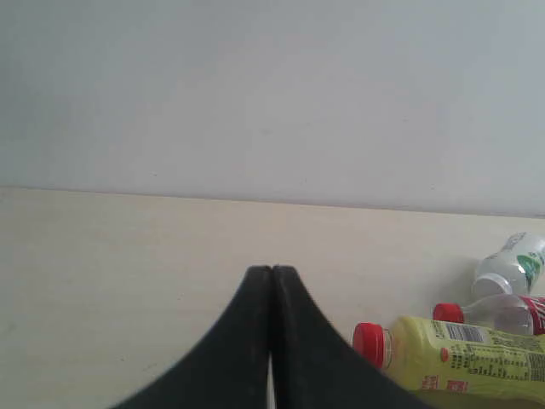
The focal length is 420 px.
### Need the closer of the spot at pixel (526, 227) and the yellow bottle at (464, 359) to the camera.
yellow bottle at (464, 359)

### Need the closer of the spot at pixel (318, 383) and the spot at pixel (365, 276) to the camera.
spot at pixel (318, 383)

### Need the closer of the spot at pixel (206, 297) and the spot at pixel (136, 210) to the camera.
spot at pixel (206, 297)

